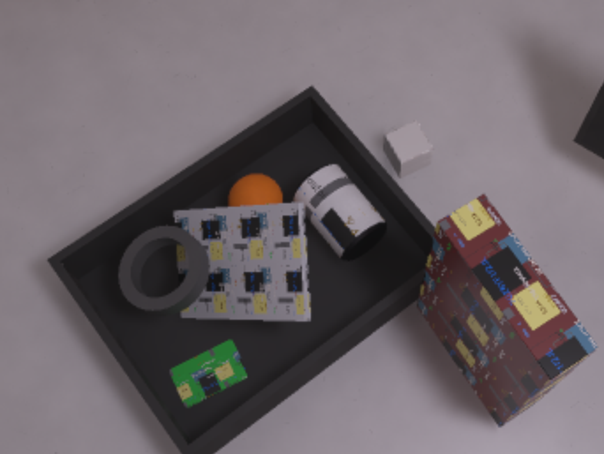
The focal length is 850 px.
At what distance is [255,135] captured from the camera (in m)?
1.120

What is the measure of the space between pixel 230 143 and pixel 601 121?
46.3 centimetres

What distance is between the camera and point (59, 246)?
3.778 feet

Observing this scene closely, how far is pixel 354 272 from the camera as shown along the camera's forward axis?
1111 mm

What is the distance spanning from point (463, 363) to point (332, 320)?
6.95 inches

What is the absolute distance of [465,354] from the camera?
3.250 feet

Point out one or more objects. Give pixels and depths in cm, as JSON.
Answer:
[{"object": "can", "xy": [339, 212], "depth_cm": 106.5}]

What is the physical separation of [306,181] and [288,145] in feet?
0.377

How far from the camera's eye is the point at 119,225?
108.4cm

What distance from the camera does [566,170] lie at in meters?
1.151

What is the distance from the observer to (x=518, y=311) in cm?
78.1

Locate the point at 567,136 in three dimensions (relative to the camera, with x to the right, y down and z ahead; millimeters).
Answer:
(372, -127, 1170)

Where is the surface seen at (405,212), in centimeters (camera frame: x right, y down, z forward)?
(13.2, -1.8, 108.1)

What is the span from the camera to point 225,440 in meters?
1.021
